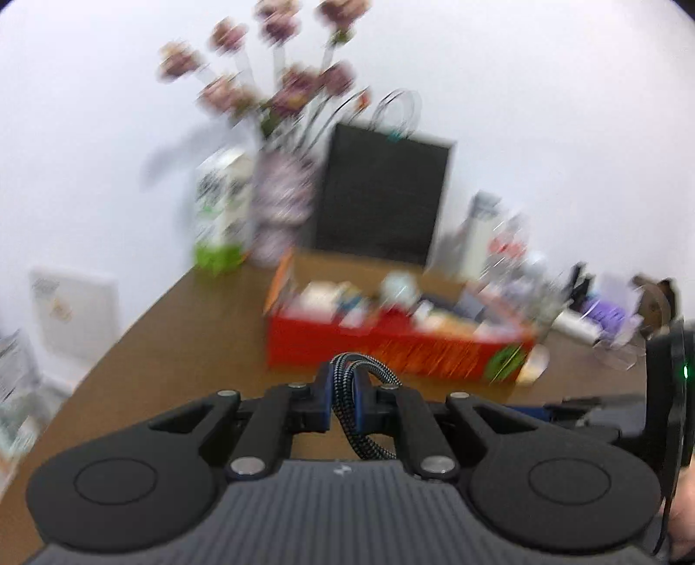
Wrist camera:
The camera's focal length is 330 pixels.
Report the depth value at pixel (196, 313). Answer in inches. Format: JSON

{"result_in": 16.4}

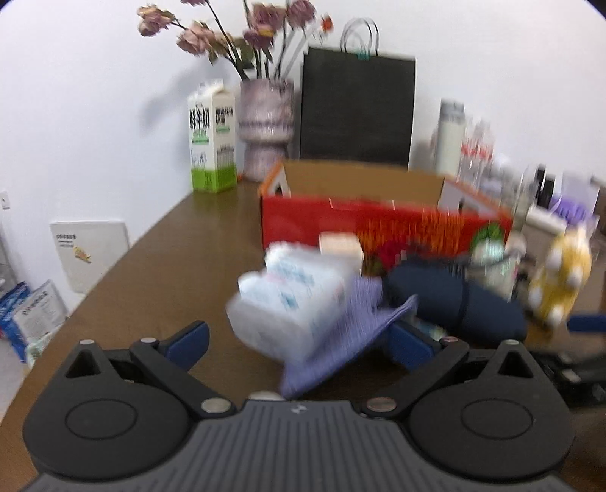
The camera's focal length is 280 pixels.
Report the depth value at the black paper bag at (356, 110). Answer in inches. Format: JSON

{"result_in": 21.8}

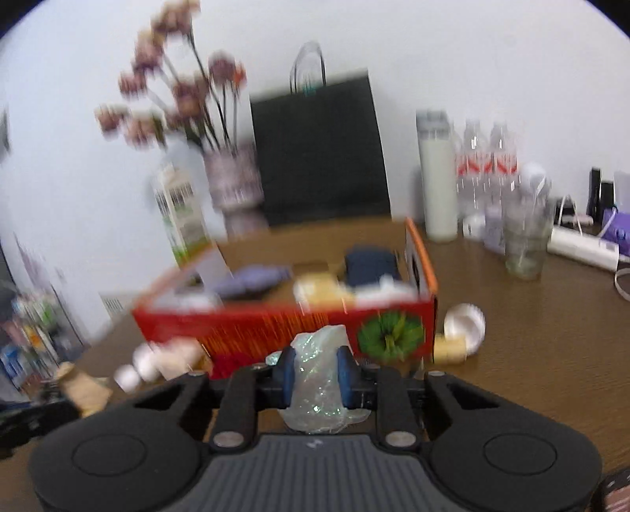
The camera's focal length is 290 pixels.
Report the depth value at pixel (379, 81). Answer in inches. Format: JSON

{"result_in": 19.9}

